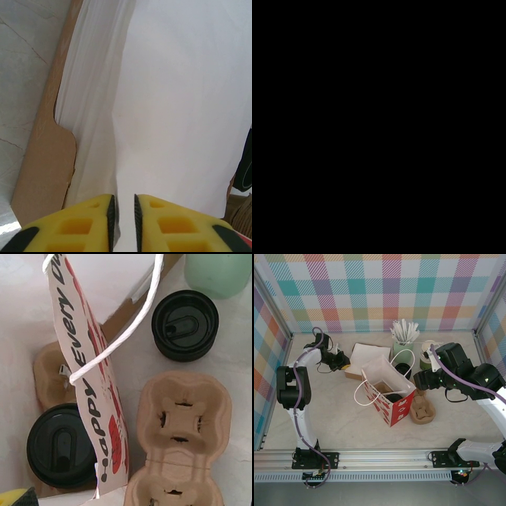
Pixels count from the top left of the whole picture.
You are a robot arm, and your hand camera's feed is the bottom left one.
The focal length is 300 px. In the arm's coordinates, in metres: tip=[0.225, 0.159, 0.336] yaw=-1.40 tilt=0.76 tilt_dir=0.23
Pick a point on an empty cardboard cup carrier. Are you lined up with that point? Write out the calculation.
Empty cardboard cup carrier: pixel (180, 466)
Going straight down, the gripper lands at: (156, 487)
Error right in the image ≈ 0.028 m
Error up in the image ≈ 0.023 m
Image right, in the arm's axes = (cos(yaw), sin(yaw)) = (cos(-1.40), sin(-1.40)) = (0.170, -0.985)
Image up, in the arm's axes = (-sin(yaw), cos(yaw)) = (0.985, 0.170)
Move = error right × image right + error up × image up = 0.028 × (0.170, -0.985) + 0.023 × (0.985, 0.170) = (0.027, -0.024) m
New position = tip + move = (0.225, 0.159) + (0.027, -0.024) = (0.252, 0.135) m
Length of the move = √(0.027² + (-0.024)²) = 0.036 m
Lined up (within 0.02 m)? 0.036 ≥ 0.02, so no
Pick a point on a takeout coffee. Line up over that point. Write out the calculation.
Takeout coffee: pixel (61, 447)
Going straight down, the gripper lands at: (156, 487)
Error right in the image ≈ -0.097 m
Error up in the image ≈ 0.042 m
Image right, in the arm's axes = (cos(yaw), sin(yaw)) = (cos(-1.40), sin(-1.40)) = (0.170, -0.985)
Image up, in the arm's axes = (-sin(yaw), cos(yaw)) = (0.985, 0.170)
Move = error right × image right + error up × image up = -0.097 × (0.170, -0.985) + 0.042 × (0.985, 0.170) = (0.025, 0.103) m
New position = tip + move = (0.225, 0.159) + (0.025, 0.103) = (0.250, 0.262) m
Length of the move = √(0.025² + 0.103²) = 0.106 m
Already lined up (within 0.02 m)? 0.106 ≥ 0.02, so no
